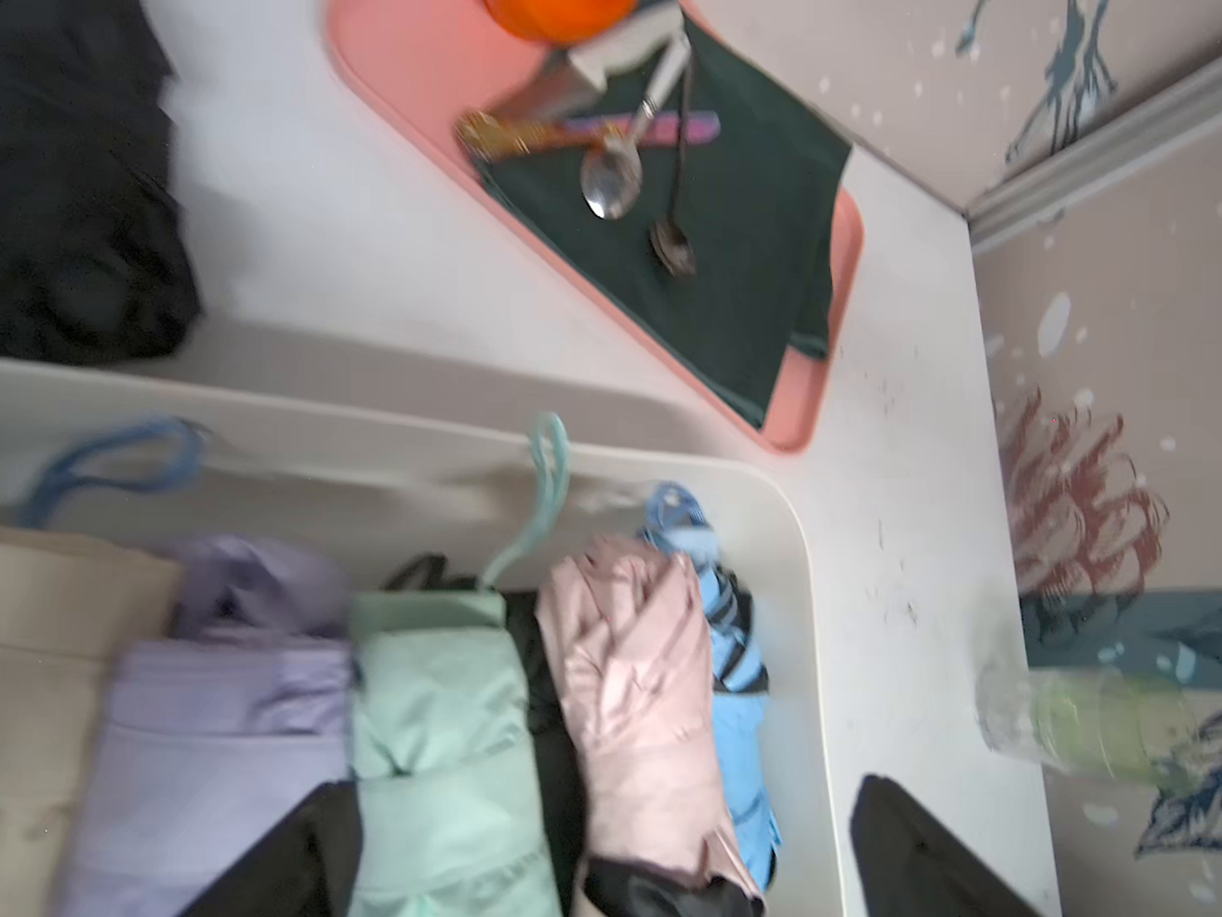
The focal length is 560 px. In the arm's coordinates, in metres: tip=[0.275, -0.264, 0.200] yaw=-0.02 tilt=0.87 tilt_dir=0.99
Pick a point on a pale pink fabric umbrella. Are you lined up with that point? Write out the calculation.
Pale pink fabric umbrella: at (620, 614)
Where the gripper would land if lowered straight down: (451, 730)
Gap right in the picture: about 0.054 m
Gap up in the picture: about 0.033 m
Picture right, in the arm's axes = (cos(yaw), sin(yaw)) = (cos(-0.02), sin(-0.02)) = (1.000, -0.020)
Picture up, in the arm's axes = (-sin(yaw), cos(yaw)) = (0.020, 1.000)
Move = gap right * picture right + gap up * picture up = 0.054 * (1.000, -0.020) + 0.033 * (0.020, 1.000) = (0.055, 0.032) m
Target = tip + move = (0.275, -0.264) + (0.055, 0.032) = (0.330, -0.232) m
Distance to move = sqrt(0.055^2 + 0.032^2) = 0.064 m
Lined up (within 0.02 m)? 0.064 >= 0.02, so no
